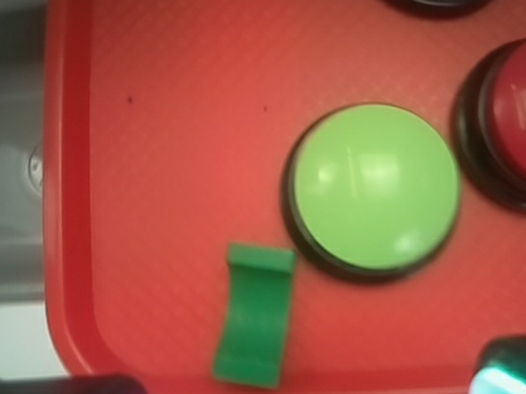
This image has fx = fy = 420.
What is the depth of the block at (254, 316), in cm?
19.3
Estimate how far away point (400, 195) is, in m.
0.19
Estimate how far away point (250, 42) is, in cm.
23.1
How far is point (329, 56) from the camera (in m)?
0.23
